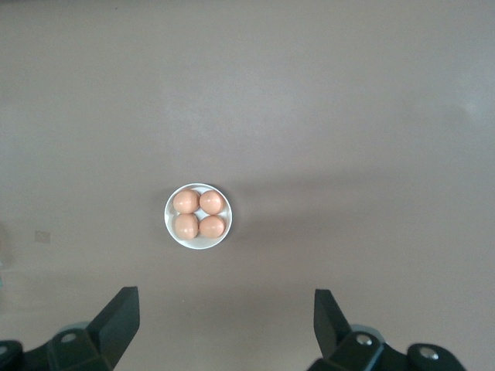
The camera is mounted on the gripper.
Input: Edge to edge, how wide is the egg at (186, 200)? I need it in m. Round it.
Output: 0.04 m.
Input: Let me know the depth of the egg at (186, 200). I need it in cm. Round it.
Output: 52 cm.
